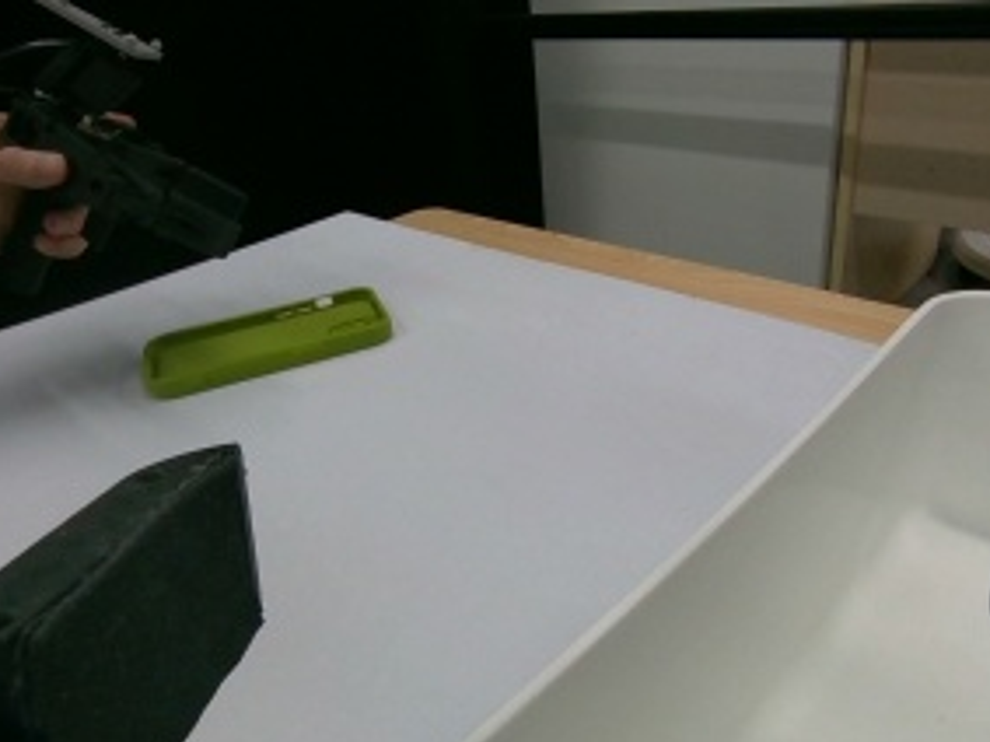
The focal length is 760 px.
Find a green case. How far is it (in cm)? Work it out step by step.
Pixel: (204, 358)
Edges: (145, 372), (386, 311)
Size in pixels = √((386 − 145)² + (372 − 311)²) = 249 px
True size ≈ 15.3 cm
Distance from the camera = focal length × true size / size in pixels = 760 × 15.3 / 249 = 46.7 cm
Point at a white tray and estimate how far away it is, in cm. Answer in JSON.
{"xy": [799, 698], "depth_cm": 23.4}
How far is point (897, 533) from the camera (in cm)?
28.2
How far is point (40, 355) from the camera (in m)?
0.523
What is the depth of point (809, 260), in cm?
154.0
